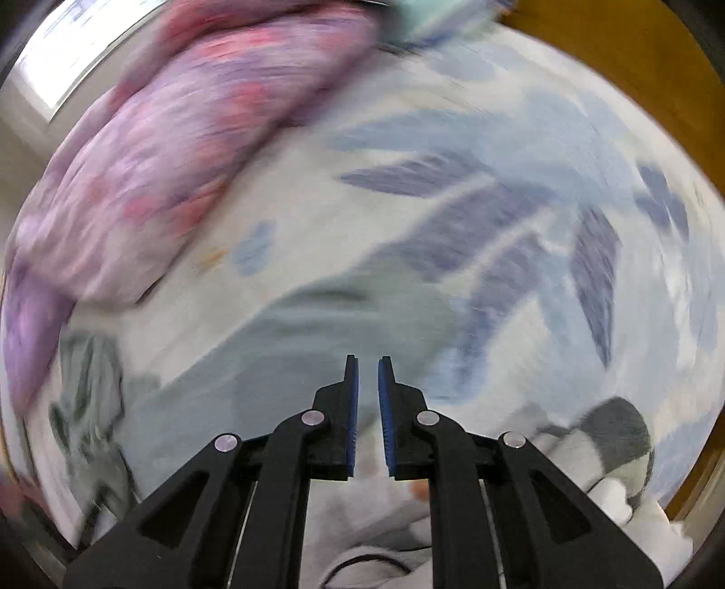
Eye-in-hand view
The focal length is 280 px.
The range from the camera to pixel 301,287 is 268 mm.
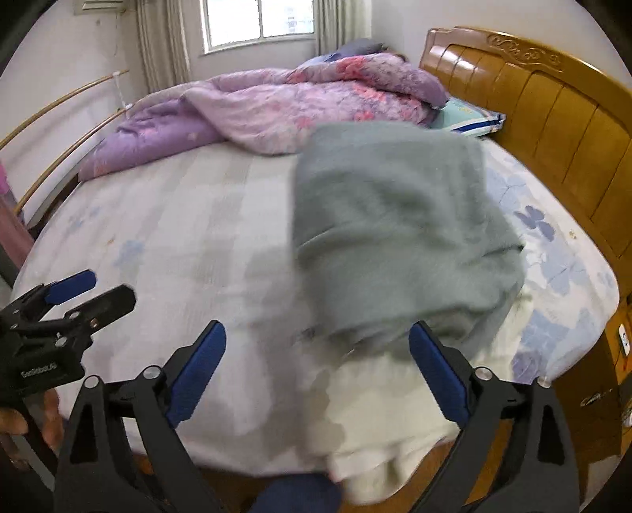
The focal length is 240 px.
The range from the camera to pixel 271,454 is 234 mm.
